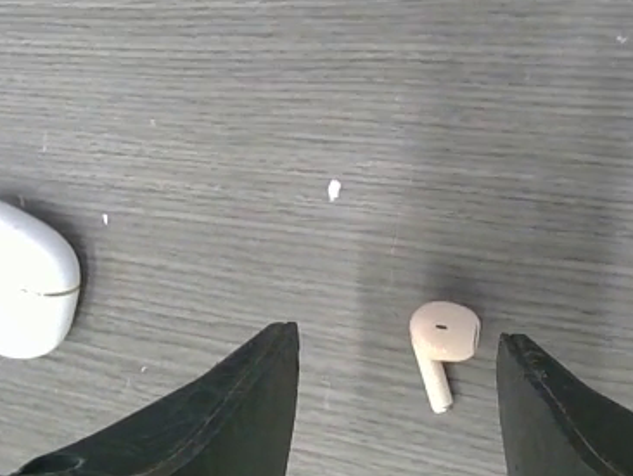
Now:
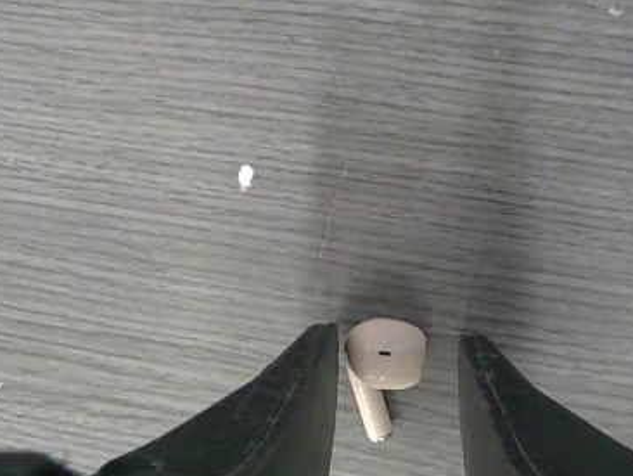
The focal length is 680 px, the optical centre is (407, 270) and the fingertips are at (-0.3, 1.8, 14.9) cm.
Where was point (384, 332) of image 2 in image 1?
[440, 311]
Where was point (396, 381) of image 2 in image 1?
[454, 353]
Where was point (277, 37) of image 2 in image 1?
[358, 79]
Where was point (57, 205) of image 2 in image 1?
[193, 219]
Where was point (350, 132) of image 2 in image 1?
[414, 149]
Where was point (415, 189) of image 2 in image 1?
[470, 194]
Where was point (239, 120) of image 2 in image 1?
[329, 145]
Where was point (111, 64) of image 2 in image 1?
[236, 108]
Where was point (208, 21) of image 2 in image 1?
[307, 70]
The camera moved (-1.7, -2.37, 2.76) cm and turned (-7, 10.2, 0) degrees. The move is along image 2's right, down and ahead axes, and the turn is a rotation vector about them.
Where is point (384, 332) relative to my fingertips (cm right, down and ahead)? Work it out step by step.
Match in image 1: (440, 311)
Lens distortion: small
With the camera's turn undone = (440, 311) rotated by (7, -10.2, 0) degrees = (318, 228)
Disparity in y = 228 - 332 = -104 px
Pixels from centre = 228 - 270 = -42 px
Depth = (focal length * move down - pixels from centre * move ahead) / disparity = (680 * (-2.37) - (-42) * 2.76) / (-104) = (-1611.6 - (-115.92)) / (-104) = -1495.68 / (-104) = 14.4 cm
Right of the camera = (x - centre x) * depth / focal length = (384 - 407) * 14.4 / 680 = -0.5 cm
Down from the camera = (y - centre y) * depth / focal length = (332 - 270) * 14.4 / 680 = 1.3 cm
From the fingertips = (right, down, depth) - fingertips = (-0.5, 1.3, 14.4) - (-0.3, 1.8, 14.9) = (-0.2, -0.5, -0.5) cm
Between the fingers? yes
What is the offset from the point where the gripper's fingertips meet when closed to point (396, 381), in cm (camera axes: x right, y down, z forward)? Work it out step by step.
Match in image 1: (454, 353)
Lens distortion: small
With the camera's turn undone = (454, 353) rotated by (7, -10.2, 0) degrees = (333, 269)
Disparity in y = 269 - 381 = -112 px
Pixels from centre = 269 - 270 = -1 px
Depth = (focal length * move down - pixels from centre * move ahead) / disparity = (680 * (-2.37) - (-1) * 2.76) / (-112) = (-1611.6 - (-2.76)) / (-112) = -1608.84 / (-112) = 14.4 cm
Right of the camera = (x - centre x) * depth / focal length = (396 - 407) * 14.4 / 680 = -0.2 cm
Down from the camera = (y - centre y) * depth / focal length = (381 - 270) * 14.4 / 680 = 2.4 cm
From the fingertips = (right, down, depth) - fingertips = (-0.2, 2.4, 14.4) - (-0.3, 1.8, 14.9) = (0.1, 0.6, -0.5) cm
Between the fingers? yes
